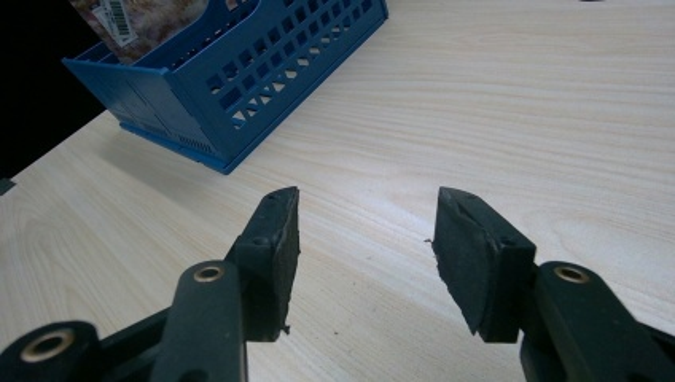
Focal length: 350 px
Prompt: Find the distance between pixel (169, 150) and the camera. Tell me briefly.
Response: Looks like 0.350 m.

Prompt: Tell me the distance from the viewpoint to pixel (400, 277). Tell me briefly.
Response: The depth is 0.177 m.

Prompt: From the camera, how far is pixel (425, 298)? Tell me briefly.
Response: Its depth is about 0.166 m.

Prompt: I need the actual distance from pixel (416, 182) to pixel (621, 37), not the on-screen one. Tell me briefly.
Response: approx 0.188 m

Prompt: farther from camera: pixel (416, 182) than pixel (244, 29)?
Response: no

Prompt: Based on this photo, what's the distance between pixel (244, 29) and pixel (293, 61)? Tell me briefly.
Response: roughly 0.056 m

